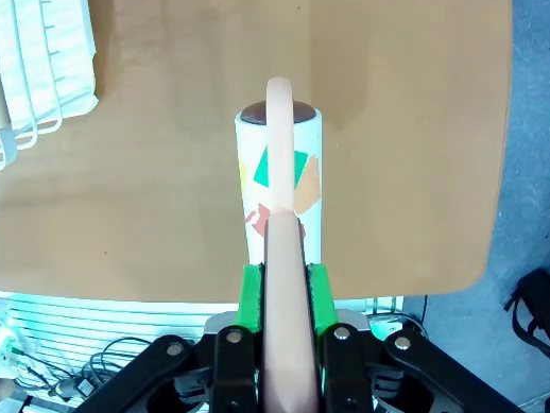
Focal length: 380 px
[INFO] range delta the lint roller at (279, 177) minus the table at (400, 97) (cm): -16.2
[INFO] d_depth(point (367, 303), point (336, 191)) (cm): 19.3
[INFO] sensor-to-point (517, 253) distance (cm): 131.8
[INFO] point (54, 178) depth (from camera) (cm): 41.2
